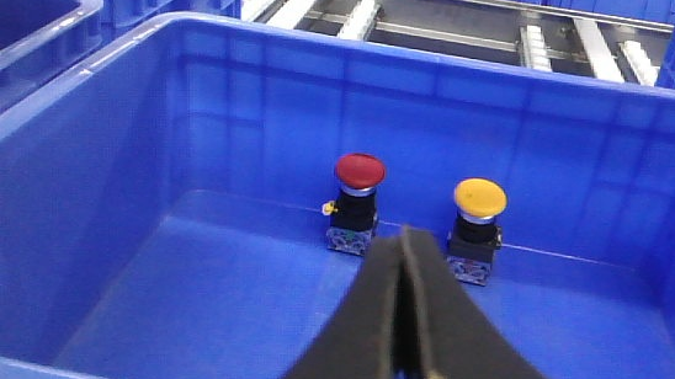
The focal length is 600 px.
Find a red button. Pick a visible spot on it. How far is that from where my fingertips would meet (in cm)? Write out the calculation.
Where the fingertips would meet: pixel (402, 279), depth: about 11.7 cm
Red button: pixel (360, 174), depth: about 43.3 cm
Forward = object depth - fingertip depth = 43.3 - 11.7 = 31.6 cm
Right of the fingertips: about -2.9 cm
Down from the fingertips: about 1.0 cm
Distance = sqrt(forward^2 + right^2 + down^2) = sqrt(31.6^2 + (-2.9)^2 + 1.0^2) = 31.7 cm
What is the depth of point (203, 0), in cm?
59.3
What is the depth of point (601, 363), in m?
0.401
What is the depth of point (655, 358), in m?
0.409
